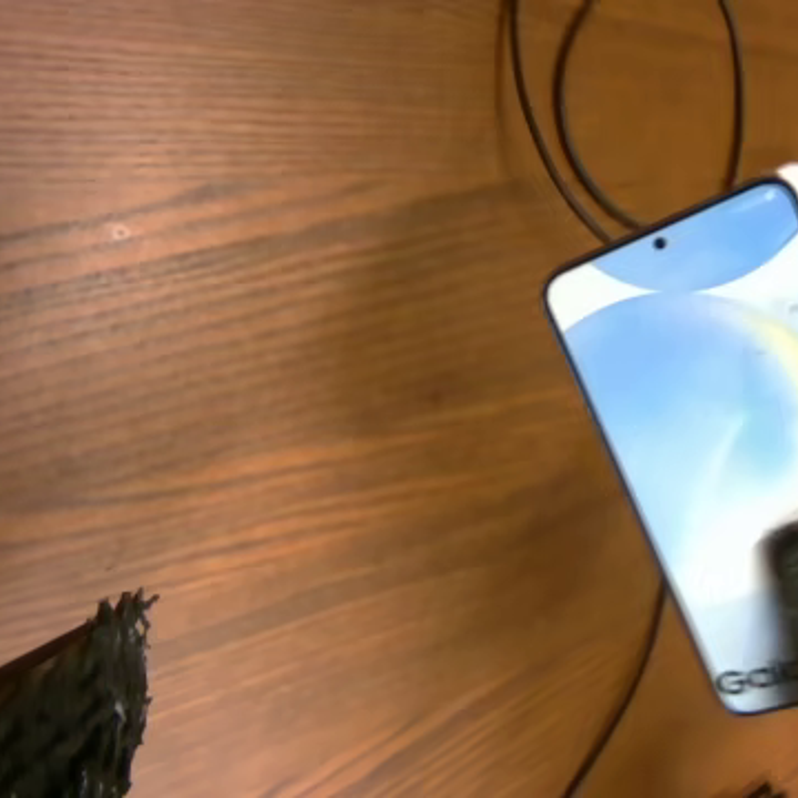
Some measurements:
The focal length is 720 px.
what in-plane offset gets the end effector aligned with the phone @ (703, 329) in the wrist cam view
(Unit: metres) Format: JSON Use signs: + is right and up.
=> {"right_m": 0.057, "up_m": 0.003}
distance from camera to the phone @ (703, 329)? (Unit: metres) Format: JSON
=> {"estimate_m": 0.198}
